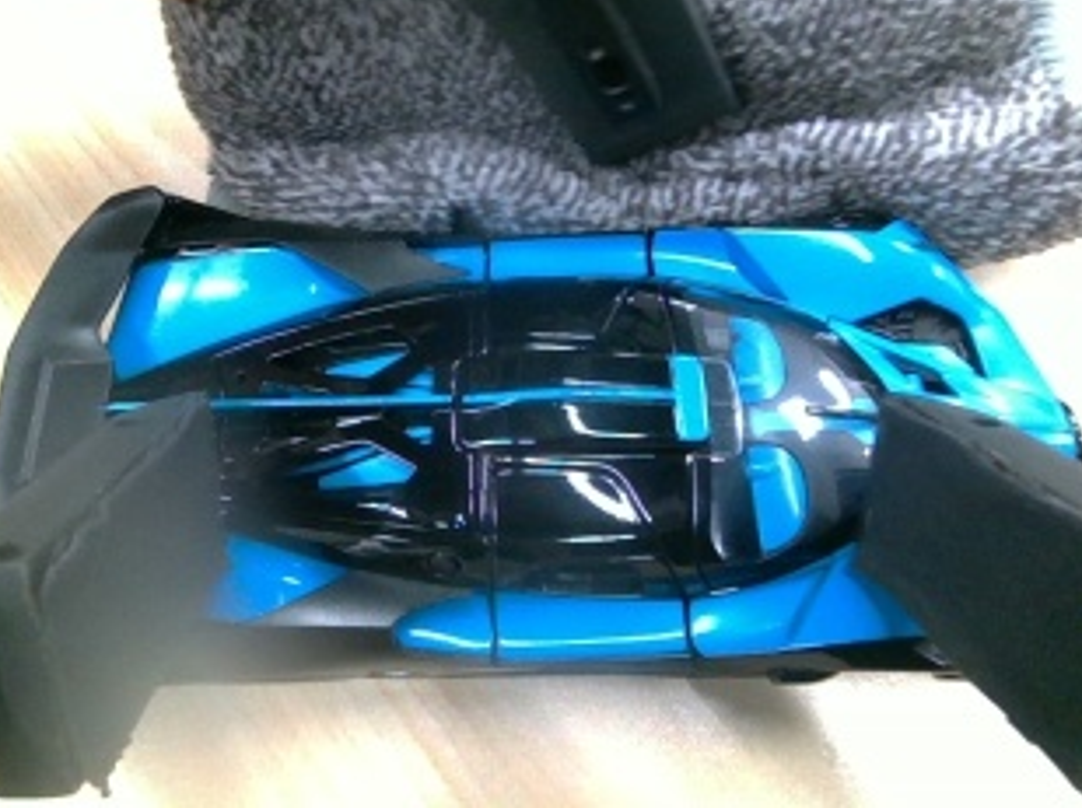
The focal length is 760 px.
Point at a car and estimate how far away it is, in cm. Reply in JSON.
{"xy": [548, 421], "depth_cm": 9.4}
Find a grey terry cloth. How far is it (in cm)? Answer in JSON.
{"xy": [376, 120], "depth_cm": 11.6}
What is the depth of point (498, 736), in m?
0.11
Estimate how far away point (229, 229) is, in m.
0.11
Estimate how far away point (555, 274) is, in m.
0.11
